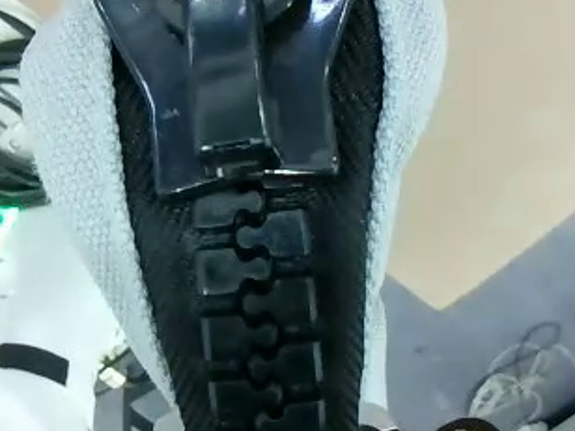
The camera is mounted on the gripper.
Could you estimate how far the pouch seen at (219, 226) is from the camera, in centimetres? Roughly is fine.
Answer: 7 centimetres
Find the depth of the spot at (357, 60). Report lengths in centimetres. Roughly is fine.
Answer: 8 centimetres
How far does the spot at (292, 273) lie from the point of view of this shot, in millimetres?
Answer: 74 millimetres
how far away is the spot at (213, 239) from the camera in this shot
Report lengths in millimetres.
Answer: 73 millimetres
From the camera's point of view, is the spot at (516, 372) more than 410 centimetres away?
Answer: no
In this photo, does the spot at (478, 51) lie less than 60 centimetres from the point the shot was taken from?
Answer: yes
